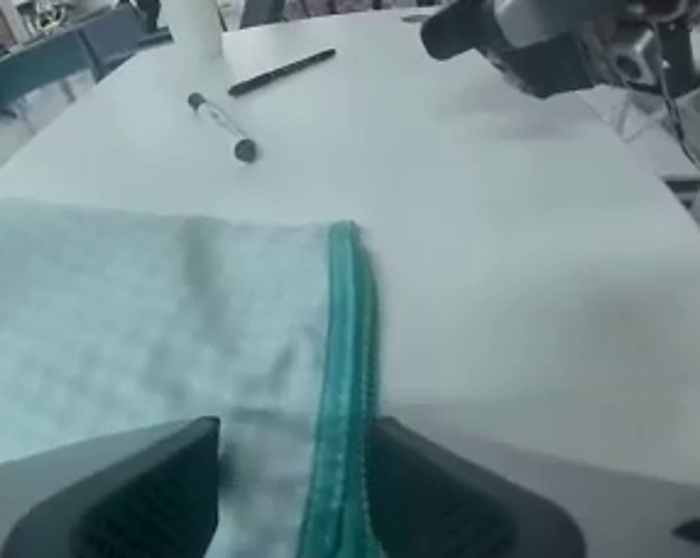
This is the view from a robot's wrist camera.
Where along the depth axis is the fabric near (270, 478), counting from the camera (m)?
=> 0.116 m.
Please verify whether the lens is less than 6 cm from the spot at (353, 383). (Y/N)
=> N.
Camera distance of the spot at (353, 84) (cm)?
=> 32.0 cm.
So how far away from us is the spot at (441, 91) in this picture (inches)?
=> 11.8 in.
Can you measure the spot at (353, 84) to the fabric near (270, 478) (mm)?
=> 324 mm.
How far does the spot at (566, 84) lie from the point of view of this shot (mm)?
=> 206 mm.
